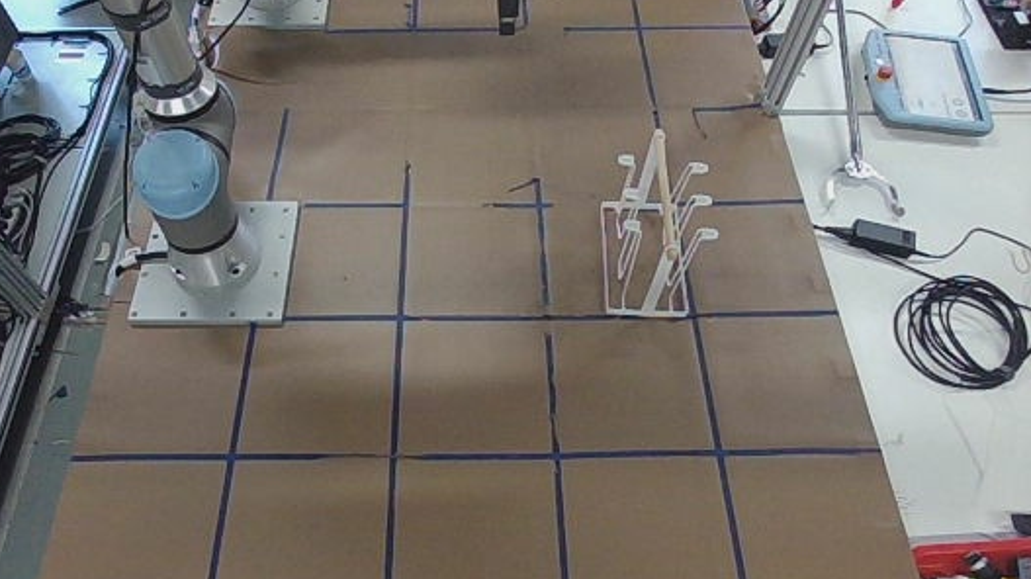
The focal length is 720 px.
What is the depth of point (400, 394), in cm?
111.5
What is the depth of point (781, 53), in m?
1.32
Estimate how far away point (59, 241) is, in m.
2.10
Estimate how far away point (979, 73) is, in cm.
153.6
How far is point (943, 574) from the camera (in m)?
1.03
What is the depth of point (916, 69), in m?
1.53
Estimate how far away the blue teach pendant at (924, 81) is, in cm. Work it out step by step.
True size ≈ 23.9 cm
Endpoints: (866, 75), (983, 87)
Apparent size = √((983 − 866)² + (87 − 75)²) = 118 px
Distance from the camera = focal length × true size ÷ apparent size = 720 × 23.9 ÷ 118 = 145.8 cm
